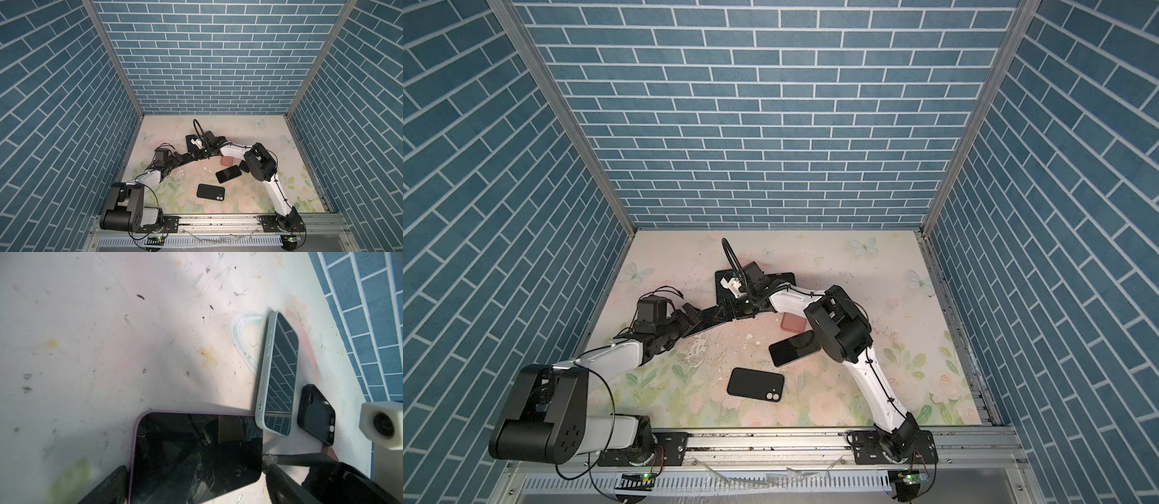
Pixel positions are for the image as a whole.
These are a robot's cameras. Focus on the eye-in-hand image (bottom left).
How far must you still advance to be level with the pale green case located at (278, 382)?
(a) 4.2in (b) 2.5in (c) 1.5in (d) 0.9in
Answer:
a
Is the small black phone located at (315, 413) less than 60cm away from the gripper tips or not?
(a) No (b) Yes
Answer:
b
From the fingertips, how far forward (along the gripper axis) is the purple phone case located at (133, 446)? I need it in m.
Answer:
0.011m
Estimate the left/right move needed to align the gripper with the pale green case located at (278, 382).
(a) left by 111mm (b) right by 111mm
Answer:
b
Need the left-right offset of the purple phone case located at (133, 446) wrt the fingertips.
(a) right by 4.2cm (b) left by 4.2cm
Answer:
b
